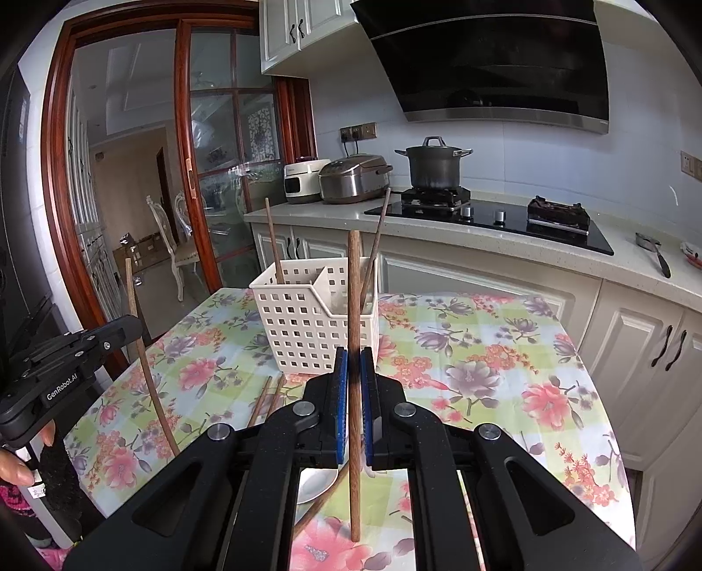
Input: How far would I have to move to get from the floral tablecloth seen at column 483, row 365 to the white spoon seen at column 316, row 483 in a straight line?
[1] 13.0 cm
[2] 27.7 cm
[3] 6.1 cm
Output: 2
Input: How far would I have to move to get from the surface at column 394, row 357 to the surface at column 240, row 273 in a straight line?
[1] 144.0 cm
[2] 69.9 cm
Output: 1
Input: How far would I have to move to get from the surface at column 419, row 140 to the surface at column 293, row 187 in a straight line?
[1] 45.9 cm
[2] 68.5 cm
Output: 2
Input: How far would I have to move to get from the surface at column 454, row 87 to the surface at column 395, row 501 in a straight line?
[1] 121.8 cm
[2] 183.2 cm
Output: 1
Input: From this vantage point, how far off is the white spoon seen at column 316, row 483?
[1] 22.3 cm
[2] 31.4 cm
Output: 1
Input: what depth is the floral tablecloth seen at column 483, row 365 at
[1] 156.4 cm
[2] 329.0 cm
[3] 74.3 cm
[4] 35.3 cm
Output: 4
Input: which is nearer, the surface at column 240, row 273 or the surface at column 419, row 140
[1] the surface at column 240, row 273
[2] the surface at column 419, row 140
Output: 2
Input: How far from the camera would you say the surface at column 293, row 187 is?
[1] 232.9 cm
[2] 724.7 cm
[3] 410.8 cm
[4] 132.0 cm
Output: 4
